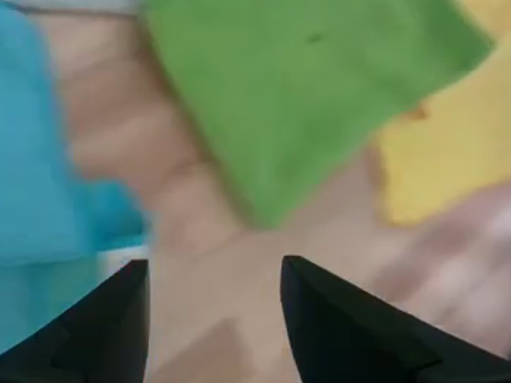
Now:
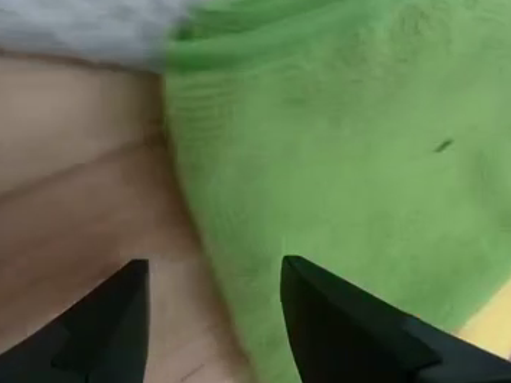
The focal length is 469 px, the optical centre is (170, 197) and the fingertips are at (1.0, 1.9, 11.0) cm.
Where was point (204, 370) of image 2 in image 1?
[190, 165]
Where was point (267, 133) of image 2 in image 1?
[194, 40]
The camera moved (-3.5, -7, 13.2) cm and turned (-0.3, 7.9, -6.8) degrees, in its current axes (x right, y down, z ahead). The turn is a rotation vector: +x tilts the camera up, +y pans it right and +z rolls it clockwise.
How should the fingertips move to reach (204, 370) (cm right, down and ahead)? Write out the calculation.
Same point in image 1: (190, 165)
Lens distortion: small
Corrected for the turn = (190, 165) rotated by (0.3, -7.9, 6.8) degrees = (129, 161)
Disparity in y = 161 - 370 = -209 px
Pixels from centre = 161 - 197 = -36 px
Depth = (focal length · move down - pixels from centre · move ahead) / disparity = (469 · (-7) - (-36) · 13.2) / (-209) = (-3283 - (-475.2)) / (-209) = -2807.8 / (-209) = 13.4 cm
Right of the camera = (x - centre x) · depth / focal length = (204 - 170) · 13.4 / 469 = 1.0 cm
Down from the camera = (y - centre y) · depth / focal length = (370 - 197) · 13.4 / 469 = 4.9 cm
From the fingertips = (right, down, depth) - fingertips = (1.0, 4.9, 13.4) - (1.0, 1.9, 11.0) = (0.0, 3.0, 2.4) cm
Would closing now pinch that exact spot? no
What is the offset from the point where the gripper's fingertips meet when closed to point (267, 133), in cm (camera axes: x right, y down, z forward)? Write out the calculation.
Same point in image 1: (194, 40)
Lens distortion: small
Corrected for the turn = (194, 40) rotated by (0.3, -7.9, 6.8) degrees = (148, 37)
Disparity in x = 148 - 267 = -119 px
Pixels from centre = 148 - 170 = -22 px
Depth = (focal length · move right - pixels from centre · move ahead) / disparity = (469 · (-3.5) - (-22) · 13.2) / (-119) = (-1641.5 - (-290.4)) / (-119) = -1351.1 / (-119) = 11.4 cm
Right of the camera = (x - centre x) · depth / focal length = (267 - 170) · 11.4 / 469 = 2.4 cm
Down from the camera = (y - centre y) · depth / focal length = (133 - 197) · 11.4 / 469 = -1.6 cm
From the fingertips = (right, down, depth) - fingertips = (2.4, -1.6, 11.4) - (1.0, 1.9, 11.0) = (1.4, -3.5, 0.4) cm
Would closing now pinch that exact spot? no
